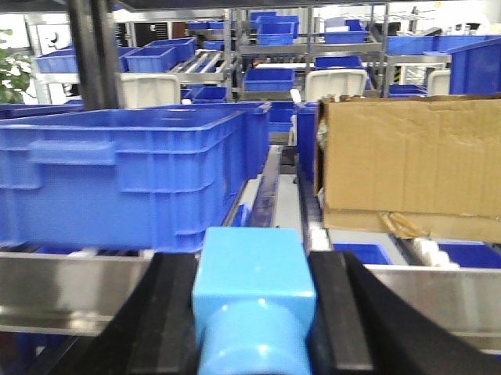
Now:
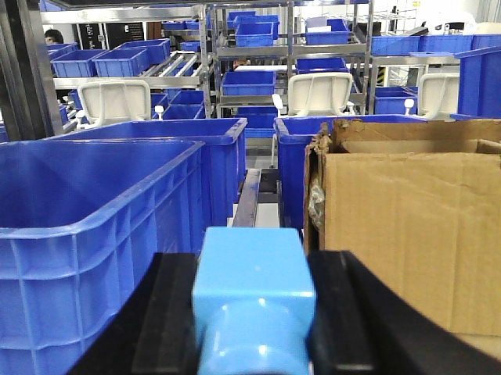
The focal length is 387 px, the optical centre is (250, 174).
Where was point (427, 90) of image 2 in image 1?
[435, 86]
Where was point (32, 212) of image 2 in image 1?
hidden
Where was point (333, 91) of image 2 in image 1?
[348, 86]
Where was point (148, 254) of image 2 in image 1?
[216, 169]
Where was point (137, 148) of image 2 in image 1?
[193, 116]
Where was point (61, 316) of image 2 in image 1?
[184, 179]
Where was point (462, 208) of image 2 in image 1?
[412, 136]
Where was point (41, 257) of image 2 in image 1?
[178, 144]
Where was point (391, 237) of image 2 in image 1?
[369, 155]
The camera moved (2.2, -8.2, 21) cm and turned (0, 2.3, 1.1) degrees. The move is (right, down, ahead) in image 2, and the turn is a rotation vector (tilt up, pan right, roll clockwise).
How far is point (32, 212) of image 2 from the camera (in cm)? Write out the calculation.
In image 1: hidden, so can't triangulate
Depth ≈ 64.0 cm
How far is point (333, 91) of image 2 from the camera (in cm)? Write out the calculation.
In image 1: (348, 86)
Lens distortion: small
With the camera's turn undone = (348, 86) rotated by (0, -2.3, -1.1) degrees = (330, 85)
Disparity in y = 85 - 91 = -6 px, too small to triangulate
Depth ≈ 220.1 cm
